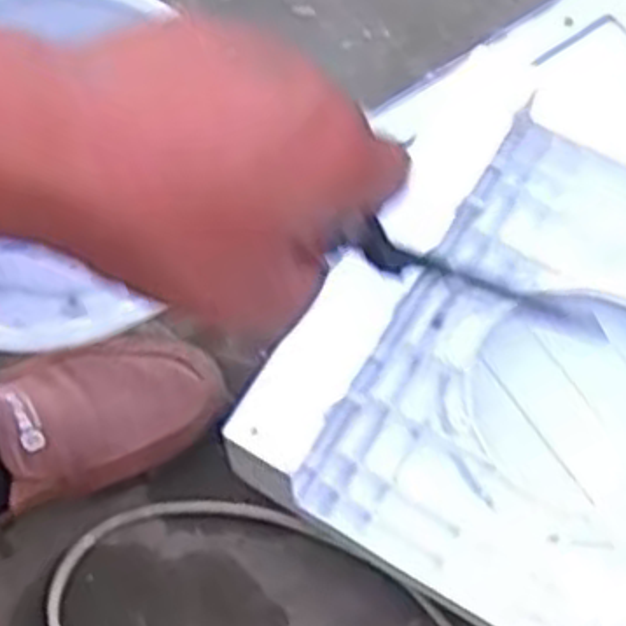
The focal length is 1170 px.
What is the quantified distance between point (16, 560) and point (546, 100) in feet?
1.444

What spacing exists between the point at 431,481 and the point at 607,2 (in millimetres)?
355

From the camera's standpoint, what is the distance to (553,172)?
74.4 centimetres

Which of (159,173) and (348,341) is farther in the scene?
(348,341)

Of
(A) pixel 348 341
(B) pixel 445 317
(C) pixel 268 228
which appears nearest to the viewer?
(C) pixel 268 228

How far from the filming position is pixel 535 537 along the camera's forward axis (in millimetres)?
678

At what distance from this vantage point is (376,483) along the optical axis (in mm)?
679

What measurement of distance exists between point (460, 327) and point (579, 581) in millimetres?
161

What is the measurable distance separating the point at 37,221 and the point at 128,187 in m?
0.025

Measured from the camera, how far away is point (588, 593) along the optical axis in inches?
26.14

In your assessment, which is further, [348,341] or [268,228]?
[348,341]

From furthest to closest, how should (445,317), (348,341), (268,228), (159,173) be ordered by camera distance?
(445,317)
(348,341)
(268,228)
(159,173)

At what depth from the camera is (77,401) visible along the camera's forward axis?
701 mm

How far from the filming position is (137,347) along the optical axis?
28.95 inches

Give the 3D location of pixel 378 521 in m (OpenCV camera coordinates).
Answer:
(0.037, 0.117, 0.673)

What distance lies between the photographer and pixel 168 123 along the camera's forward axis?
303mm

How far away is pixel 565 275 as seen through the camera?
2.398 feet

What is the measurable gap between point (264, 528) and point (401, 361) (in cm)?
13.2

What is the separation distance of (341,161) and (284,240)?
29mm

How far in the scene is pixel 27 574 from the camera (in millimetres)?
716

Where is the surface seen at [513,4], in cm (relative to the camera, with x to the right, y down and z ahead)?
(14.5, -22.3, 83.3)

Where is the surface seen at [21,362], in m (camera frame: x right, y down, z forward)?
(-0.179, 0.030, 0.720)

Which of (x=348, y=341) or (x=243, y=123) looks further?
(x=348, y=341)
